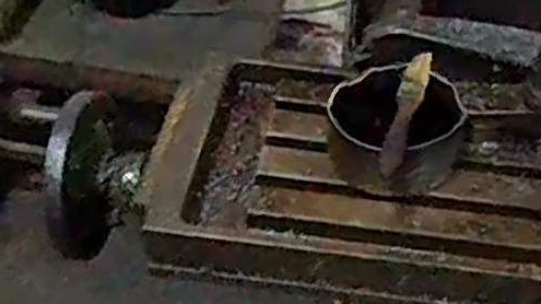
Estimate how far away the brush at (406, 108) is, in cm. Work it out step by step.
Edge pixels: (424, 53), (384, 177)
True size parallel to the image plane ≈ 10.5 cm
Apparent size = √((424 − 384)² + (177 − 53)²) = 130 px
Focal length ≈ 740 px
Depth = focal length × true size / apparent size = 740 × 10.5 / 130 = 59.8 cm
